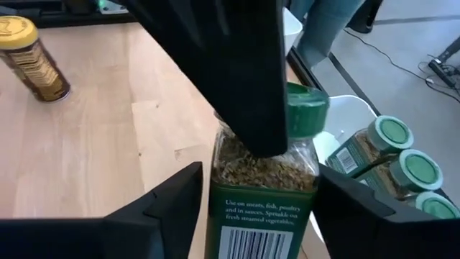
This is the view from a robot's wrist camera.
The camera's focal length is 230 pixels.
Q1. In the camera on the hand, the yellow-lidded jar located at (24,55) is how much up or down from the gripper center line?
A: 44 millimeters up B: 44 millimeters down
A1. A: 44 millimeters up

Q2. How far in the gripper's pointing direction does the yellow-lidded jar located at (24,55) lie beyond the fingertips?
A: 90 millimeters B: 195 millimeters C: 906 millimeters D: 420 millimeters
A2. B: 195 millimeters

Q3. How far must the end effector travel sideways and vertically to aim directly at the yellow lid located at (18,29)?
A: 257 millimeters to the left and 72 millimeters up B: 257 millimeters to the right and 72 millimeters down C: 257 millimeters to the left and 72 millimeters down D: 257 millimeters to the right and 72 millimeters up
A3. A: 257 millimeters to the left and 72 millimeters up

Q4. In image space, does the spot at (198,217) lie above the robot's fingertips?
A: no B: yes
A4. A: no

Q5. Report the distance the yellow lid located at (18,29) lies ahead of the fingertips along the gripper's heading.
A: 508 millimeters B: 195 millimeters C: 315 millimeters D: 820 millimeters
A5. B: 195 millimeters

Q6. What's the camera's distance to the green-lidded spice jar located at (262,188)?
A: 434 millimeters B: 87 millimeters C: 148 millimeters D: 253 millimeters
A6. B: 87 millimeters

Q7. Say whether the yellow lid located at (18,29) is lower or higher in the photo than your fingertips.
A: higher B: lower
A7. A: higher

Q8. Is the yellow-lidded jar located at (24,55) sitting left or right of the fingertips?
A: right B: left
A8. B: left

